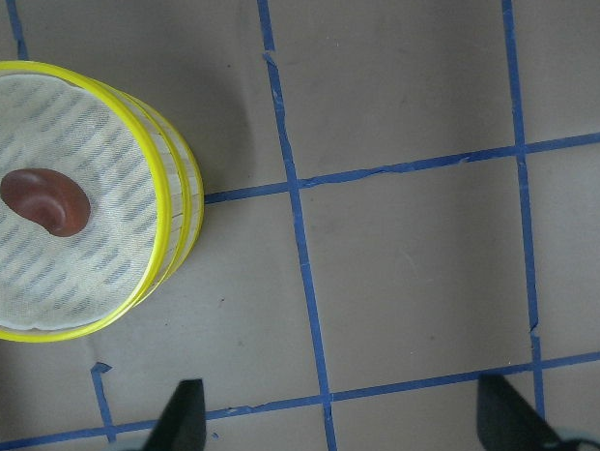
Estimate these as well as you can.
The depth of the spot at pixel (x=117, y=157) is 14.7in.
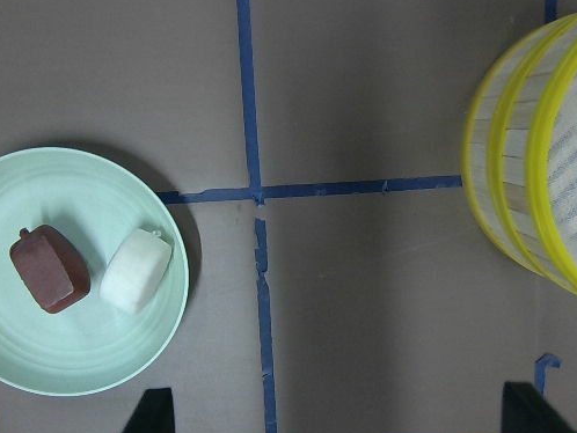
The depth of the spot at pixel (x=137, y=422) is 5.1in.
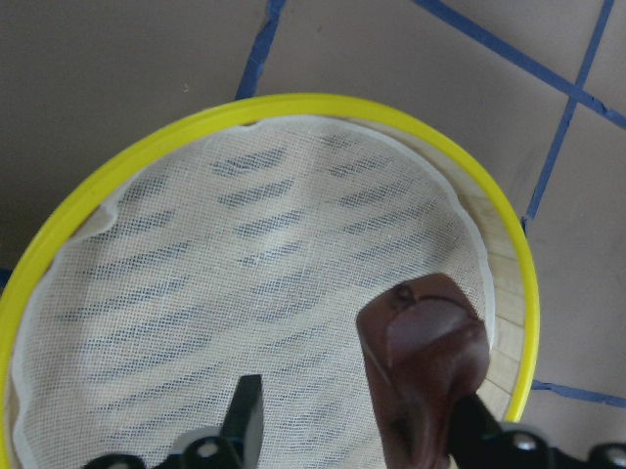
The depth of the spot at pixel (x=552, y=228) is 14.7in.
